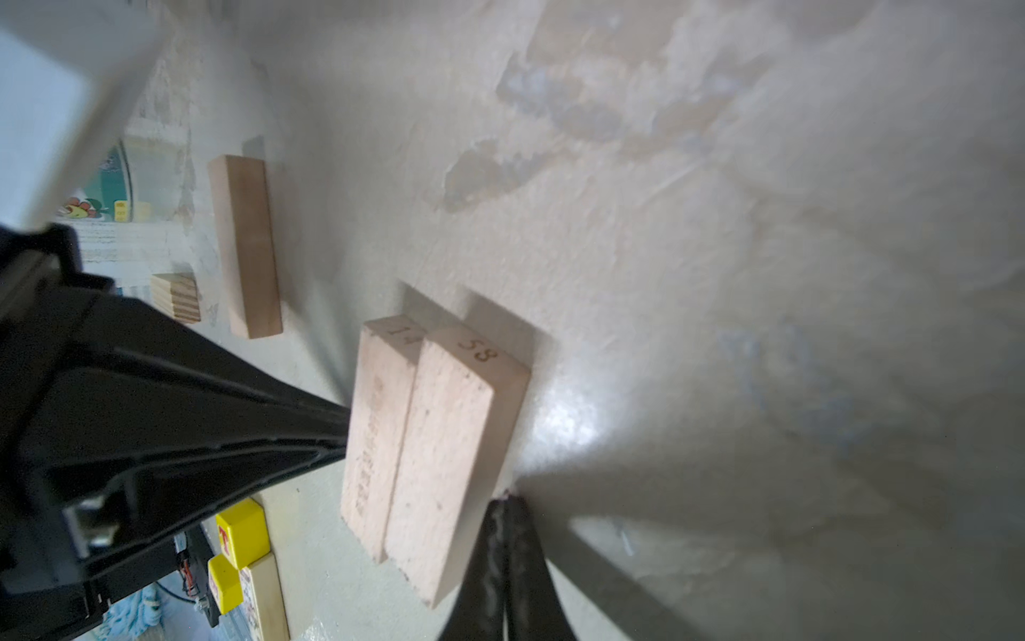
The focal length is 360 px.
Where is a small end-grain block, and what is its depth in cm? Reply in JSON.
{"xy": [471, 381], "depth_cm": 8.2}
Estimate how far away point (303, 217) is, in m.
0.147
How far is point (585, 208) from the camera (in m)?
0.074
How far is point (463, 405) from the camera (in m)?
0.084
